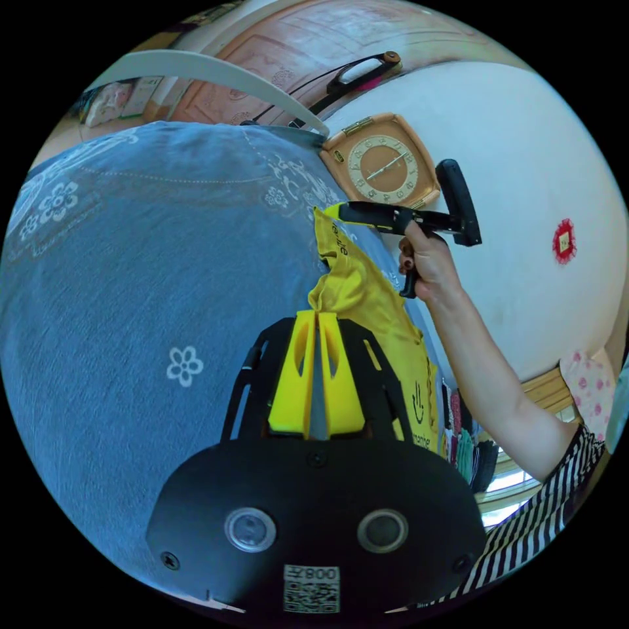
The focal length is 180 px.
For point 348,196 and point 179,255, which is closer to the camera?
point 179,255

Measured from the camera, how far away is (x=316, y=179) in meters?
0.524

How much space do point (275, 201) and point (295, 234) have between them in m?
0.078

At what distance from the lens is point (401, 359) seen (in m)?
0.592

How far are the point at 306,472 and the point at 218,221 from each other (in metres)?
0.259

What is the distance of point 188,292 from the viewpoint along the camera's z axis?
15.1 centimetres

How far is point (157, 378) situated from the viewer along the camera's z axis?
110 millimetres

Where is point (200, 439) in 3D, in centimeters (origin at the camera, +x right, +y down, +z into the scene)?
(-9.8, 10.1, 11.6)

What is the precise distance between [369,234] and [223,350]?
842mm

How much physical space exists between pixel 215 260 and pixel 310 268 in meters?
0.177

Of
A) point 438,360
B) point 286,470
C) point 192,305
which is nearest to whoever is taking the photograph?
point 286,470

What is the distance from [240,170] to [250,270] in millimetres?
218

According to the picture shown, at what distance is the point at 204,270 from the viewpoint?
0.556ft

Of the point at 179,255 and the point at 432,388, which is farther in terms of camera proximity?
the point at 432,388

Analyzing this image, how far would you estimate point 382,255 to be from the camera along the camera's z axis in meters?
0.841

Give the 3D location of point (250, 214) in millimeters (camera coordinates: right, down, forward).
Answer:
(-101, -160, 244)

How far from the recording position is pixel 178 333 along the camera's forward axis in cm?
13.4

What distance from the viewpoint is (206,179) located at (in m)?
0.191

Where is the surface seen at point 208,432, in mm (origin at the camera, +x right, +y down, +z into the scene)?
(-93, 97, 124)

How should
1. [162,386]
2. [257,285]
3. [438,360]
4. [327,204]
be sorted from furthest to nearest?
1. [438,360]
2. [327,204]
3. [257,285]
4. [162,386]

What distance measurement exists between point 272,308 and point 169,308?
122mm

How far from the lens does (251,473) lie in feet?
0.137

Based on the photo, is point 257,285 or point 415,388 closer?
point 257,285
